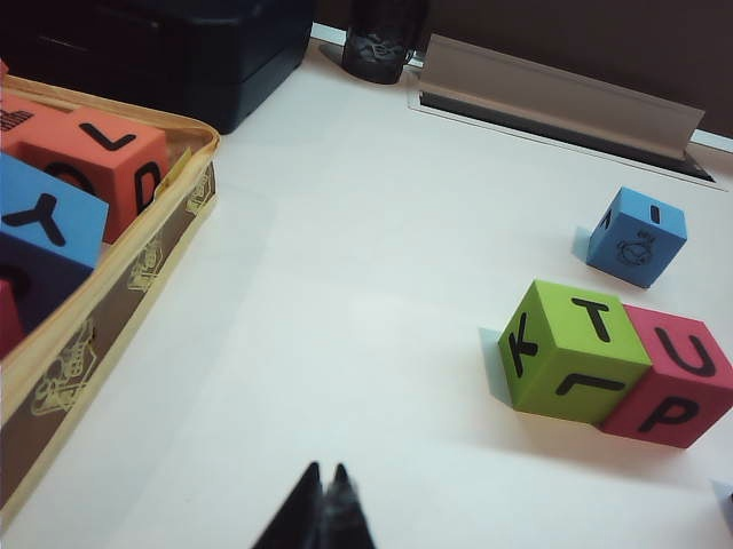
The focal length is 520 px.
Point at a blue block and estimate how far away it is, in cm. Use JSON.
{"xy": [639, 235], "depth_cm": 38.1}
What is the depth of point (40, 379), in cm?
18.7
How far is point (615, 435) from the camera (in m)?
0.279
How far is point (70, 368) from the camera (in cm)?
20.6
